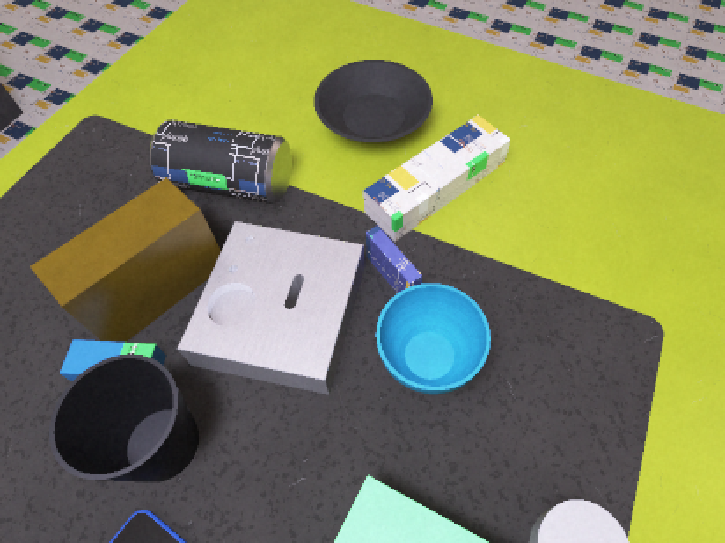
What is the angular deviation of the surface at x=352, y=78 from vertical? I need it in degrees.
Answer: 46°
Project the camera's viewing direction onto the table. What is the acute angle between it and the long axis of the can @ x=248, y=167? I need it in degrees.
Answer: 73°
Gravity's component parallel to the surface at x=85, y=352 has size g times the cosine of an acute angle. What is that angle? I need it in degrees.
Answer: 90°
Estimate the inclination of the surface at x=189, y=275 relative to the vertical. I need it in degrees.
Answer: 0°
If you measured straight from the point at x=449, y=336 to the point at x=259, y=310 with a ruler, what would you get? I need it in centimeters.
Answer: 16 centimetres
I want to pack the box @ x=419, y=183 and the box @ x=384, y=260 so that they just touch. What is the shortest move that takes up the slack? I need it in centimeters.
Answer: 2 centimetres
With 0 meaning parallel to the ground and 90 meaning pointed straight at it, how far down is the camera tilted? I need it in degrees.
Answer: 60°
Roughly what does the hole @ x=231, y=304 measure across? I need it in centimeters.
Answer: 4 centimetres
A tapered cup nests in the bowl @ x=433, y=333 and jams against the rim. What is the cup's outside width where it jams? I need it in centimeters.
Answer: 8 centimetres
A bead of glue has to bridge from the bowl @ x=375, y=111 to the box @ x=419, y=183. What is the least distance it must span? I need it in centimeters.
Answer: 3 centimetres
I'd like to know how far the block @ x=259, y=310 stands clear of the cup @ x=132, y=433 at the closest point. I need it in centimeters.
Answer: 3 centimetres
